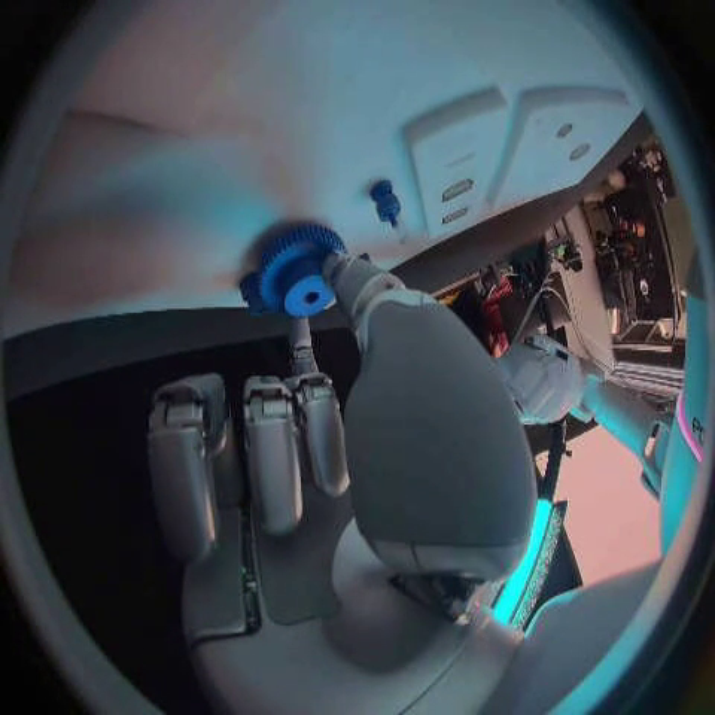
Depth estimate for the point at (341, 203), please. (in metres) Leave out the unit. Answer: 0.103
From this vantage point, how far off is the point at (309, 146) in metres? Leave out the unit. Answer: 0.060
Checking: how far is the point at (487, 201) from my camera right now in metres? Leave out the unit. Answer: 0.135
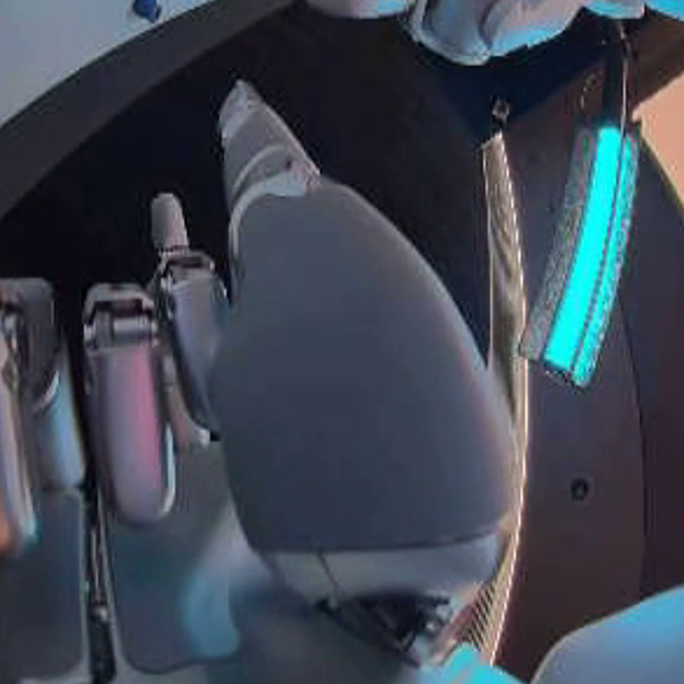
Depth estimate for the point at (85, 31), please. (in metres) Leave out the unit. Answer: 0.127
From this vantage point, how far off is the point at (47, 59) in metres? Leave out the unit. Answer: 0.111
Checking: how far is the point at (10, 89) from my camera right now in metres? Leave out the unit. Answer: 0.095
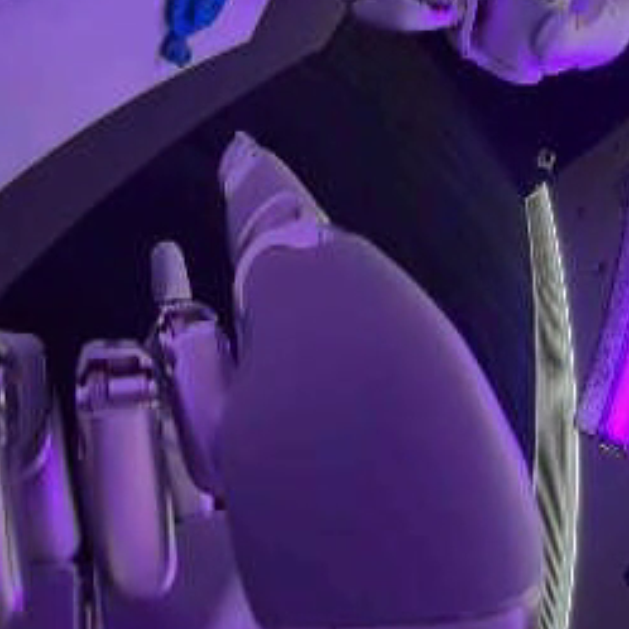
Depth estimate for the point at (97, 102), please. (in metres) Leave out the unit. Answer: 0.199
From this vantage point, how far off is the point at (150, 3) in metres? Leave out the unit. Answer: 0.173
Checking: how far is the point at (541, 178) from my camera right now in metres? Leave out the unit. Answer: 2.320
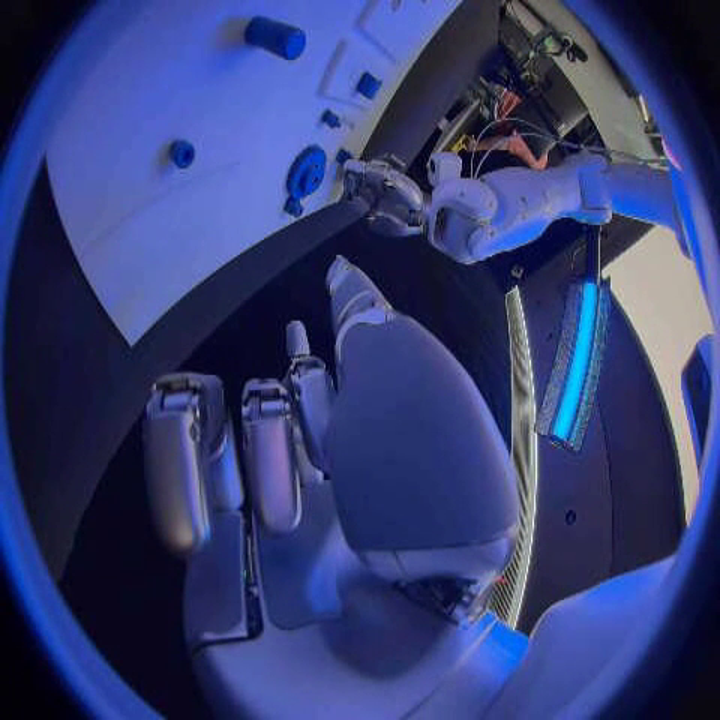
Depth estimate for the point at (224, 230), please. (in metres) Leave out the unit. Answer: 0.169
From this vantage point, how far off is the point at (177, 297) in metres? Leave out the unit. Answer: 0.163
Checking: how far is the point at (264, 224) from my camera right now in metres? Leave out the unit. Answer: 0.227
